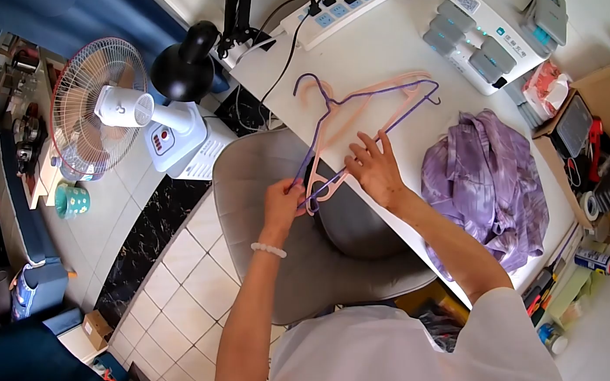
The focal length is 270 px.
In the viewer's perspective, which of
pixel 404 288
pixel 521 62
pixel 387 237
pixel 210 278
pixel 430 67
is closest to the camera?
pixel 521 62

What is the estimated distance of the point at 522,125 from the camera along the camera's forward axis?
1.523 feet

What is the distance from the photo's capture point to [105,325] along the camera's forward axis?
147.1cm

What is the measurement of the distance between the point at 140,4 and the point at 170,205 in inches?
42.96

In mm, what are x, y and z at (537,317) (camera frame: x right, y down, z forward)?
(598, 332, 434)

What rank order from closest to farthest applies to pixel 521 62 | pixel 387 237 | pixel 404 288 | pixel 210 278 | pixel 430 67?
pixel 521 62 → pixel 430 67 → pixel 404 288 → pixel 387 237 → pixel 210 278

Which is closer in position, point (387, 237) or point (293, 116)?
point (293, 116)

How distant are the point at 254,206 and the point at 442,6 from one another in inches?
20.47

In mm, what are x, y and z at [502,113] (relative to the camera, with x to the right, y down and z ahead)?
(447, -182, 470)

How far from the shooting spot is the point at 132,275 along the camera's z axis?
143.8cm

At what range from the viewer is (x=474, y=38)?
36.4 cm

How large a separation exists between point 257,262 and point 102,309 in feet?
6.847

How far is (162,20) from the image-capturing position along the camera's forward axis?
0.653 meters

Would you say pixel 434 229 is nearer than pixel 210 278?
Yes

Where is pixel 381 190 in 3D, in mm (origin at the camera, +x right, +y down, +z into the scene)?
(127, 0, 435)

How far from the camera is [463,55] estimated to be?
426mm

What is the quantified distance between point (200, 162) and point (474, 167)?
0.987m

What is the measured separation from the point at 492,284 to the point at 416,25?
1.820 ft

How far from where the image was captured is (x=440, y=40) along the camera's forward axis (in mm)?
408

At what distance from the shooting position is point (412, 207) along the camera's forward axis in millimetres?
410

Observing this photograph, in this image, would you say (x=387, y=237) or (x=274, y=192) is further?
(x=387, y=237)

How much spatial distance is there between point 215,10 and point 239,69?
167 mm

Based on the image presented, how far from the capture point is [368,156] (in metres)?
0.455
